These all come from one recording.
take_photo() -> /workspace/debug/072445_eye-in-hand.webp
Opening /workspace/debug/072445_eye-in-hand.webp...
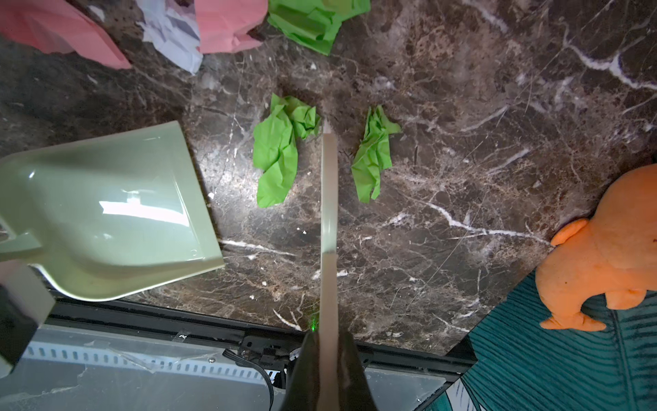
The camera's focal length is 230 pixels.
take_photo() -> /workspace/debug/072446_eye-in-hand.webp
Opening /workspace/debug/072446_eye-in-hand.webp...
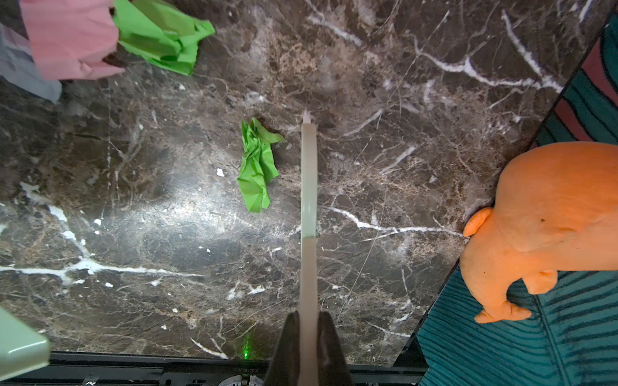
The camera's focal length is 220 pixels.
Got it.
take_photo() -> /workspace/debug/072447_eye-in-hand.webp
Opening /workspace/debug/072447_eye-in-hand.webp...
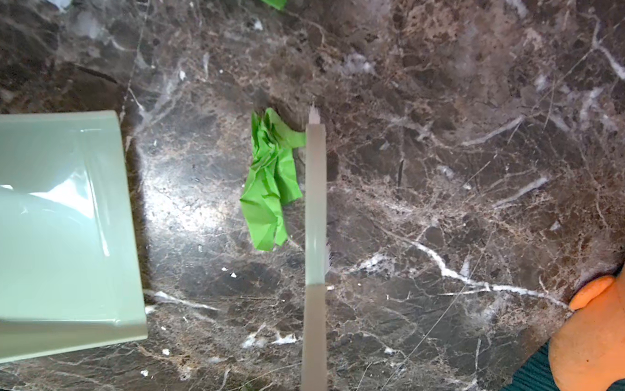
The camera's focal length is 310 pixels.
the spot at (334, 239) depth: 21.6 centimetres.
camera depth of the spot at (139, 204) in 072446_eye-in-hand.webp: 19.5 centimetres.
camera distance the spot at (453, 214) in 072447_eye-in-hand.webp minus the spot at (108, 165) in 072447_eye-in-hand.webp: 5.2 centimetres.
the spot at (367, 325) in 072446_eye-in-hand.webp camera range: 30.7 centimetres.
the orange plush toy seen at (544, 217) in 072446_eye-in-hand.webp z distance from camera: 21.1 centimetres.
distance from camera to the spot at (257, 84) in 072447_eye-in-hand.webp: 17.4 centimetres.
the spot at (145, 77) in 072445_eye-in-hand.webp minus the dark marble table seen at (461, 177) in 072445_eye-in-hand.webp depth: -6.6 centimetres.
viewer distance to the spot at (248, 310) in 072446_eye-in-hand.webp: 25.8 centimetres.
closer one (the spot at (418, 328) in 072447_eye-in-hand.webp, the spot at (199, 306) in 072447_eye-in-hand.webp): The spot at (199, 306) in 072447_eye-in-hand.webp.
